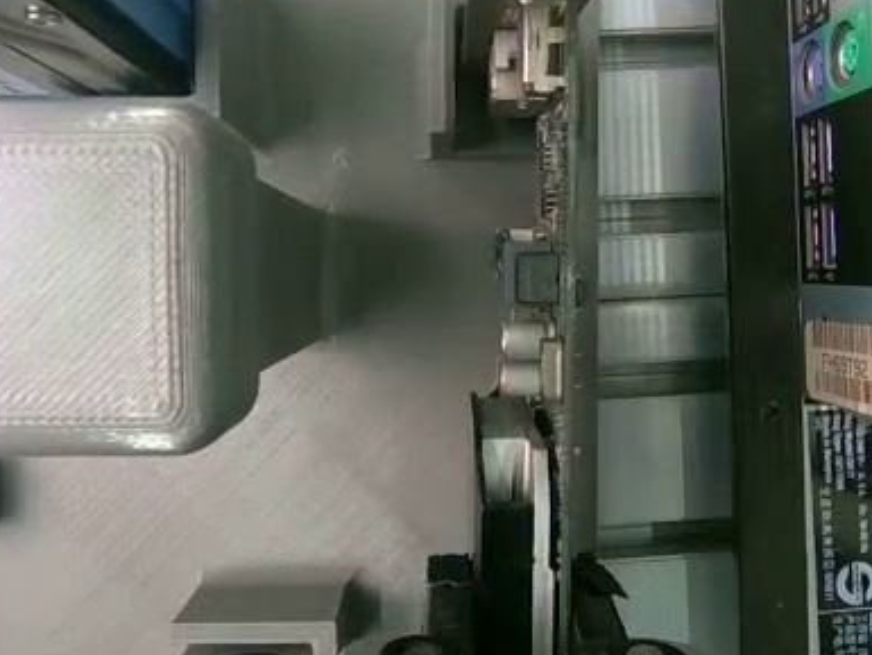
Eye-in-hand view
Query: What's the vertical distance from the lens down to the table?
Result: The camera is at 0.213 meters.
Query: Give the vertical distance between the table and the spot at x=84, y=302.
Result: It's 0.143 meters up.
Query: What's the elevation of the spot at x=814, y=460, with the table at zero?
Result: It's 0.017 meters up.
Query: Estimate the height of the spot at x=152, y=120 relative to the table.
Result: It's 0.142 meters up.
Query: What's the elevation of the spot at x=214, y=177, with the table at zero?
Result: It's 0.139 meters up.
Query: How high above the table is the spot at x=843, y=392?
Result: Its height is 0.037 meters.
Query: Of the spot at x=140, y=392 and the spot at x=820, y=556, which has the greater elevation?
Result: The spot at x=140, y=392 is higher.
